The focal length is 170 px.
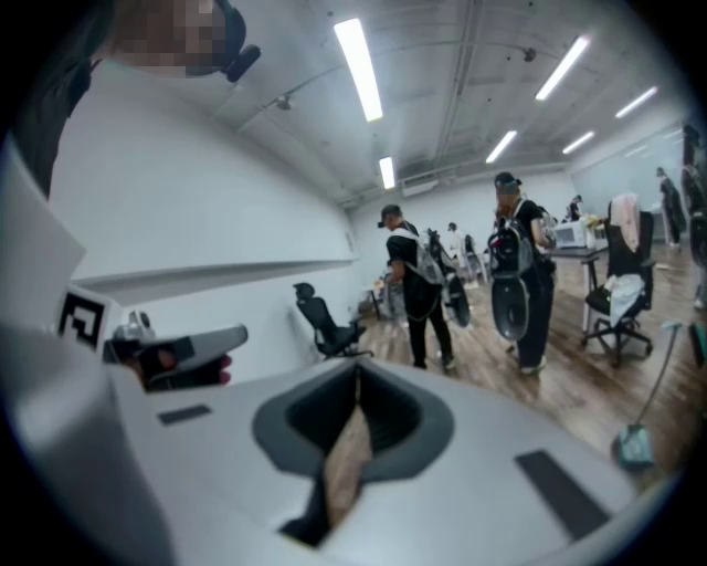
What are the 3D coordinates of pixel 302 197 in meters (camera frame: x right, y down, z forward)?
(-0.986, -1.436, 2.709)

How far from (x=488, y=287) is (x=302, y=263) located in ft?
12.869

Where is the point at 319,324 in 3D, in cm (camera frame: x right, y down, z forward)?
(-41.5, 51.8, 176.7)

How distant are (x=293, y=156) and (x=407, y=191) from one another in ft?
10.779

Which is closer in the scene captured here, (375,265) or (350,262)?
(350,262)

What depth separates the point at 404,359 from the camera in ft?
5.990

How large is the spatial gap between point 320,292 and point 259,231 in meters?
1.381

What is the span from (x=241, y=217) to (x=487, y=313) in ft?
11.375

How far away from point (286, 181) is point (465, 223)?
4736mm

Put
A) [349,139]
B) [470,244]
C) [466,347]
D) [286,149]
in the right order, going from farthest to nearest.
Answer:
[470,244]
[349,139]
[286,149]
[466,347]

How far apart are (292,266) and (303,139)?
1941 mm

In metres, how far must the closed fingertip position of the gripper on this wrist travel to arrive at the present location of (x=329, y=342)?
1.782

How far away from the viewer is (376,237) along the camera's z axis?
5196mm

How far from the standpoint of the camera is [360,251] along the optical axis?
540.8cm

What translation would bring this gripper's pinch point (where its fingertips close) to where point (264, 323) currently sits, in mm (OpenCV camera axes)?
(-893, 391, 1348)

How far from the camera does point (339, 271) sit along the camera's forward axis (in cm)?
366.6

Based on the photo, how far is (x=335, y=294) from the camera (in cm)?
316.5

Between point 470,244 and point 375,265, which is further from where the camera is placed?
point 375,265

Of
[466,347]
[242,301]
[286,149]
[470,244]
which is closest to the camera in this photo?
[242,301]

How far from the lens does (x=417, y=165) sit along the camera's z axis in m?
3.856

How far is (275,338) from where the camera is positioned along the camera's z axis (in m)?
1.537

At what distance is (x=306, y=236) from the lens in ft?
8.408

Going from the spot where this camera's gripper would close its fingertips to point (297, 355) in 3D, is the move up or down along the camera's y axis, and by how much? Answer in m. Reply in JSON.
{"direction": "down", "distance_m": 0.856}

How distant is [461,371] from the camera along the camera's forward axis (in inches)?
50.54

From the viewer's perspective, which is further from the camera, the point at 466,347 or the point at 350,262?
the point at 350,262

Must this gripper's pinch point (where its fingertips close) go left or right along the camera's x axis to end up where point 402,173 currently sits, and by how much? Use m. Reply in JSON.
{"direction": "right", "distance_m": 1.272}

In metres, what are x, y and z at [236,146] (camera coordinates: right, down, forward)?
(-1.413, -1.541, 1.378)
